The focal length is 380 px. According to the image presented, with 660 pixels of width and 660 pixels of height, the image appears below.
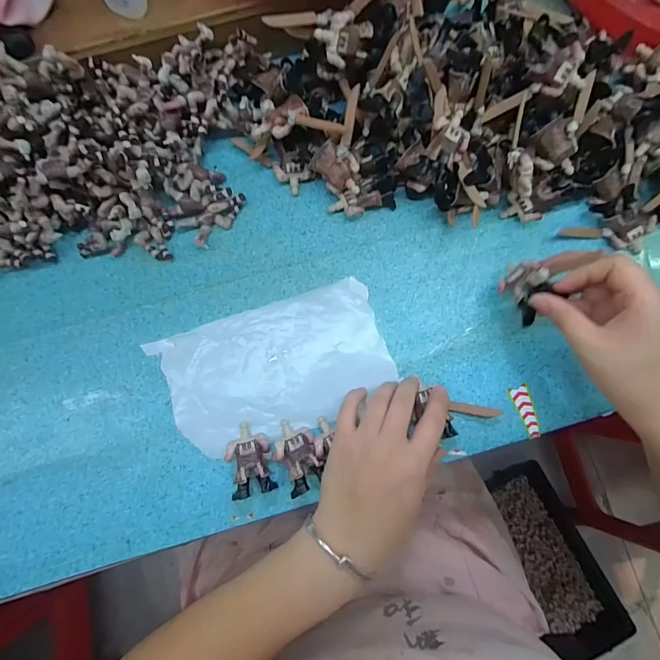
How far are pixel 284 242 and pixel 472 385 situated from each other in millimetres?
219

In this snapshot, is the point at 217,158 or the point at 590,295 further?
the point at 217,158

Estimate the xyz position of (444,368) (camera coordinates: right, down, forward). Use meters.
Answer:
(0.104, 0.035, 0.344)

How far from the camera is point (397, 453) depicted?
27.1 cm

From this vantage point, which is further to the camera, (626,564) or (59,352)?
(626,564)

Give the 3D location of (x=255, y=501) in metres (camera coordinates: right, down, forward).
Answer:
(-0.064, 0.149, 0.325)

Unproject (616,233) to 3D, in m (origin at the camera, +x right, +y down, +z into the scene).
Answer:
(0.266, -0.089, 0.351)

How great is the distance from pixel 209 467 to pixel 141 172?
25.8 centimetres

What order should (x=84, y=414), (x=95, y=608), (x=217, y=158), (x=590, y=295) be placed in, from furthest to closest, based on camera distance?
(x=95, y=608) > (x=217, y=158) > (x=84, y=414) > (x=590, y=295)

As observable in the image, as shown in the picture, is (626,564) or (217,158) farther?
(626,564)

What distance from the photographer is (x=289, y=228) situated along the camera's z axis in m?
0.361

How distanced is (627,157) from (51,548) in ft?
2.001

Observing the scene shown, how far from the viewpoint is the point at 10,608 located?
0.627m

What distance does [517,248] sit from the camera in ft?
1.176

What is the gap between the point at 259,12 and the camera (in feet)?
1.083

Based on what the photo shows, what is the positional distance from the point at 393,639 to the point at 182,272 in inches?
13.83

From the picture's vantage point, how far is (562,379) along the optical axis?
1.125ft

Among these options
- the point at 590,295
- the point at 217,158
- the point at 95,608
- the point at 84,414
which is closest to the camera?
the point at 590,295

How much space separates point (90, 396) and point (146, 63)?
291 mm

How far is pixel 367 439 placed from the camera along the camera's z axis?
28.3cm

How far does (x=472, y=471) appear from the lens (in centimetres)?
51.2

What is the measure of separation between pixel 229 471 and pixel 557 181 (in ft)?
1.297

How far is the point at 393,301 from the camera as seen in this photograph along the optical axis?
353 millimetres
